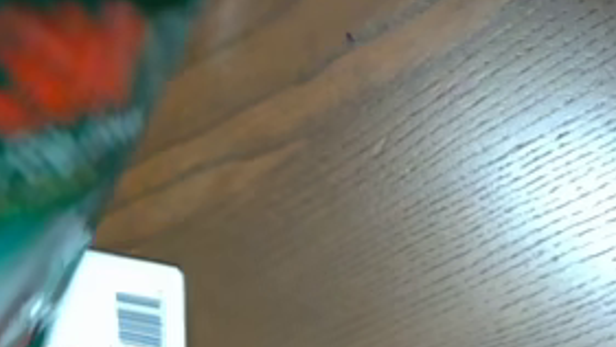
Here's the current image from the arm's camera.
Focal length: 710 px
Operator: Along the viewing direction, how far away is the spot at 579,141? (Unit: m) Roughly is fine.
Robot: 0.25 m
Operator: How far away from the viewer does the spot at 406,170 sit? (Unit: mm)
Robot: 281 mm
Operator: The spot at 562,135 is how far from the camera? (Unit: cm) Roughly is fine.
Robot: 25 cm
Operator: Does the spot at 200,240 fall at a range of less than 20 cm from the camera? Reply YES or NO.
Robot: NO
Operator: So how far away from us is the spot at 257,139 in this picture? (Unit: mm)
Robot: 294 mm
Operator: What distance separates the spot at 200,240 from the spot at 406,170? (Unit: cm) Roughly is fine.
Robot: 11 cm
